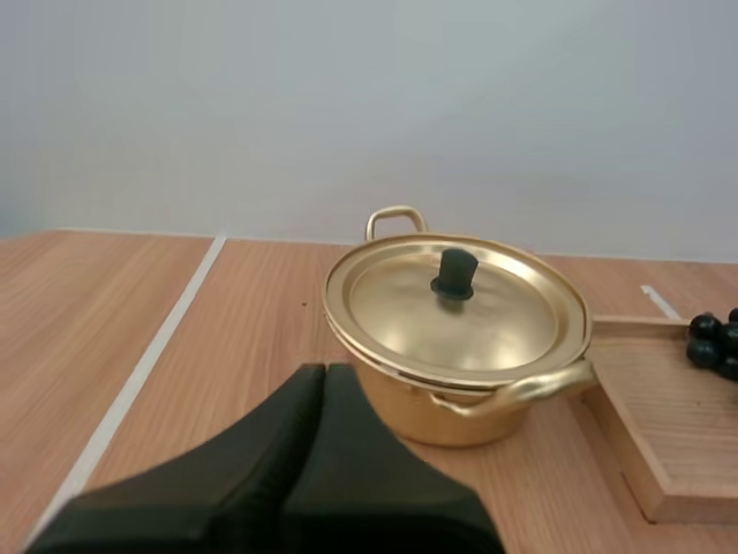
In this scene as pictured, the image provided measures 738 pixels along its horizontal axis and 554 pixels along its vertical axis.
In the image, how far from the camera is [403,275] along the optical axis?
30.8 cm

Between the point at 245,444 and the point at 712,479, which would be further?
the point at 712,479

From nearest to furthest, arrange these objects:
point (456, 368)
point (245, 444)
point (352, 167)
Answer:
point (245, 444) → point (456, 368) → point (352, 167)

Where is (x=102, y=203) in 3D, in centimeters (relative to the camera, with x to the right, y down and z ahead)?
(-29.3, -7.4, 47.3)

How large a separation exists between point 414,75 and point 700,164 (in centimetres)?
30.8

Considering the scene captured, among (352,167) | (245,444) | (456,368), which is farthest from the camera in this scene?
(352,167)

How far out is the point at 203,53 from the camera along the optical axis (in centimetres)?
39.4

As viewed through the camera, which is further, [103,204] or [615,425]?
[103,204]

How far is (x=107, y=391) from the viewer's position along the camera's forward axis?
300 millimetres

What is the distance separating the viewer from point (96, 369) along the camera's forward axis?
316 millimetres

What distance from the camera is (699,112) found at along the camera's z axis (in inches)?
16.75

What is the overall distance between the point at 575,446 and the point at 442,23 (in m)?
0.348

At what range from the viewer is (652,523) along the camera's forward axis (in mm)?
243

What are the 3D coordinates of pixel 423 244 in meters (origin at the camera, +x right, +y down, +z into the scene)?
(0.037, -0.023, 0.354)

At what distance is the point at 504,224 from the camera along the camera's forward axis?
1.606ft

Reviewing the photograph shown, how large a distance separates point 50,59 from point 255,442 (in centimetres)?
47.2

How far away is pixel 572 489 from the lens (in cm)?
25.8

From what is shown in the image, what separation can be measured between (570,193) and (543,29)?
0.164 meters

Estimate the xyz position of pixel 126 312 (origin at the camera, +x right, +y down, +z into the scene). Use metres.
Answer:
(-0.211, 0.032, 0.375)

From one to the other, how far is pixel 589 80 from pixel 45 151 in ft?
1.739

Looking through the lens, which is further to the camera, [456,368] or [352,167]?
[352,167]

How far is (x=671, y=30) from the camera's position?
0.388 meters

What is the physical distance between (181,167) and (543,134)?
0.363 m
